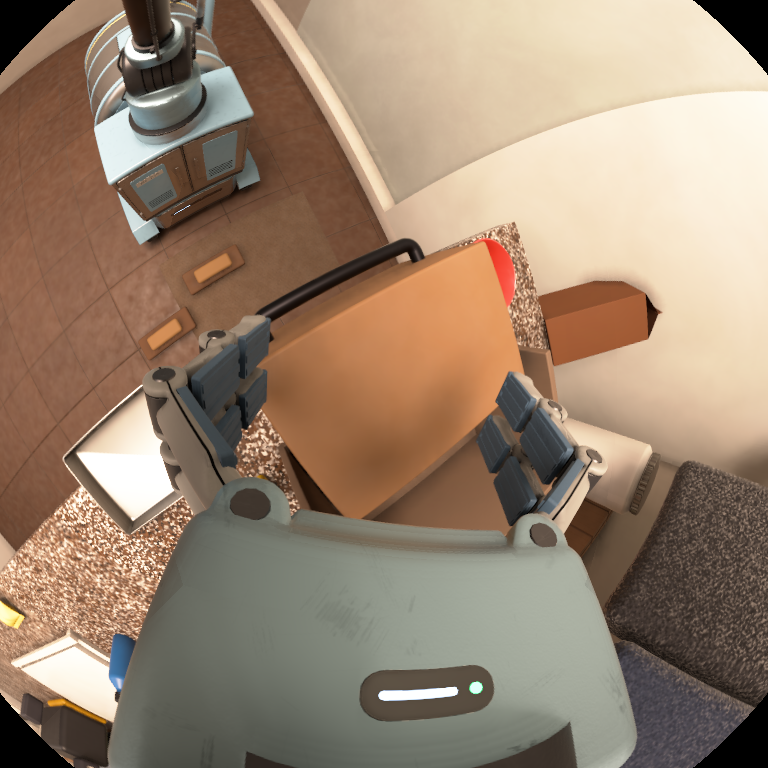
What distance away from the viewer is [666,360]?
1.772 ft

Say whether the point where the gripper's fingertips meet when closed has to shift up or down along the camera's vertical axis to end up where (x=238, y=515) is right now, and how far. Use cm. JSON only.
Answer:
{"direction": "down", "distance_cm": 2.2}

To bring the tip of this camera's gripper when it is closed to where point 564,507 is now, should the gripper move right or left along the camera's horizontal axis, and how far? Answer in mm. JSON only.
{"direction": "right", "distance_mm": 50}

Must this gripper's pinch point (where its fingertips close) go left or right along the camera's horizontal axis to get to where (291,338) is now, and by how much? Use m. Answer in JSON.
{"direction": "left", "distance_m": 0.065}

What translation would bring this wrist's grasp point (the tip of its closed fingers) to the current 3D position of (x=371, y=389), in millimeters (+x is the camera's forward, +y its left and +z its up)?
(73, 10, -3)

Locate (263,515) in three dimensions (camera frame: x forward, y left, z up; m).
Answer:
(0.046, 0.021, -0.023)

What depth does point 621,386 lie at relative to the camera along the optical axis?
0.721 meters

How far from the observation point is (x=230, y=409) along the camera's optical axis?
0.111 m

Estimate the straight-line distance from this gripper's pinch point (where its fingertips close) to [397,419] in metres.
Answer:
0.094

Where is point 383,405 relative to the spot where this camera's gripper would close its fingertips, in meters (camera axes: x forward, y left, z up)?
(0.080, 0.001, -0.016)

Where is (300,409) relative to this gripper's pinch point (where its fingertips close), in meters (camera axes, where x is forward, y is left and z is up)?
(0.050, 0.058, -0.017)

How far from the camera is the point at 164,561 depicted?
12.43 inches

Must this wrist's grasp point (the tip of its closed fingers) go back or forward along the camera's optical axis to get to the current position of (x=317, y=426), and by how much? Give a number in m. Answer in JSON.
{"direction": "forward", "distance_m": 0.059}

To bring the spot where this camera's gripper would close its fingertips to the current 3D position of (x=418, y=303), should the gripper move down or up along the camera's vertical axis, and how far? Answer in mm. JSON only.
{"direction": "up", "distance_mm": 64}

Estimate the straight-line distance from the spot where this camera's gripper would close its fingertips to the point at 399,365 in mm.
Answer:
82

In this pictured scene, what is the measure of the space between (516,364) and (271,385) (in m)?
0.242

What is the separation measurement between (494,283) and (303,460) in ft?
0.754

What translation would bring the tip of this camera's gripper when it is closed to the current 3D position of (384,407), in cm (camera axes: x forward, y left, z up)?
(8.1, 0.0, -1.7)

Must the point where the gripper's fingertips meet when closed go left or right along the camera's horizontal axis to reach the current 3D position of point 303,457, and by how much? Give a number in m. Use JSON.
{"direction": "left", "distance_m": 0.059}

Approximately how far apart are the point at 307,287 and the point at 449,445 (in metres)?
0.195
